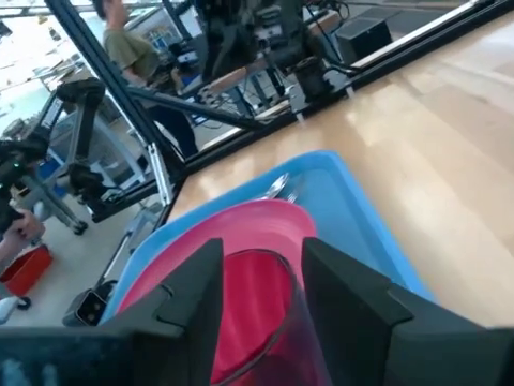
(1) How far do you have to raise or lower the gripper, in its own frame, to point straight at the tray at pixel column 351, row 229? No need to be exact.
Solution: down 11 centimetres
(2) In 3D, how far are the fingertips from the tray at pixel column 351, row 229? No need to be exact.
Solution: 28 centimetres
